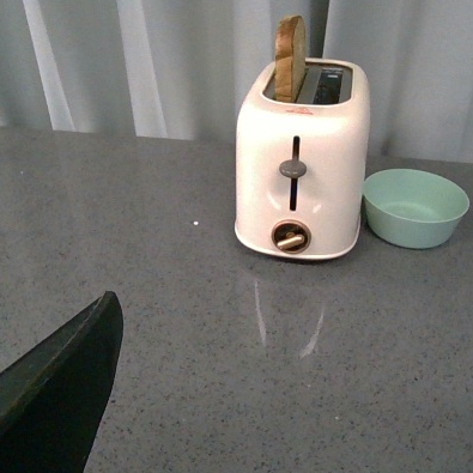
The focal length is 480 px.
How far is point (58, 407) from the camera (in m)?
0.076
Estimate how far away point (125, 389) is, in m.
0.370
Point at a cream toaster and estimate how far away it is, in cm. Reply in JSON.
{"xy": [302, 150], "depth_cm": 42.7}
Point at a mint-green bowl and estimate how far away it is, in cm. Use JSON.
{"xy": [413, 207], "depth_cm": 59.9}
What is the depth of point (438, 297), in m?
0.465
